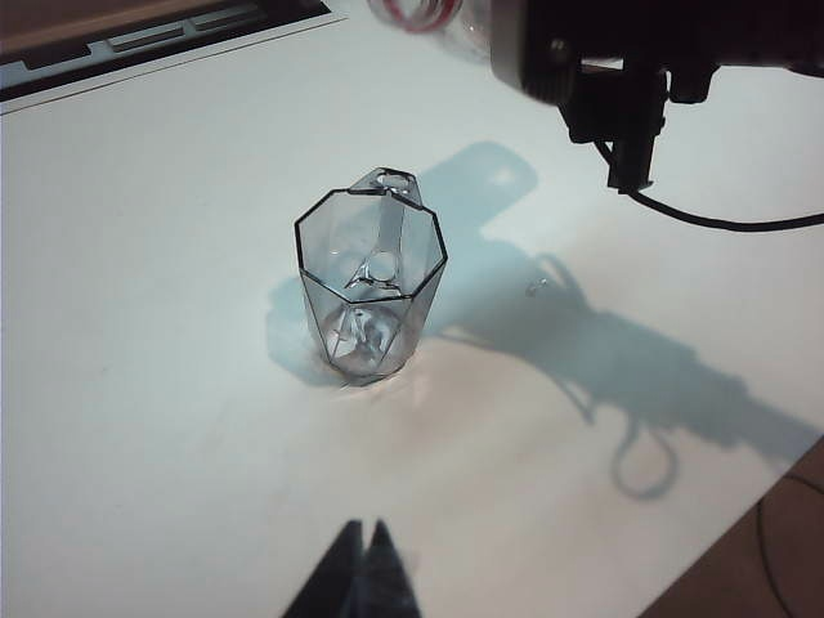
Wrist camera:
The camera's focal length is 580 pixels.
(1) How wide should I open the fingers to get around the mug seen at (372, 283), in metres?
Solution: Best guess: 0.076 metres.
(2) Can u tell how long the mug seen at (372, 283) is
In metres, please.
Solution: It measures roughly 0.117 metres.
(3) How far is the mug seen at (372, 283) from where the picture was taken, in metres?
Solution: 0.392 metres or so.
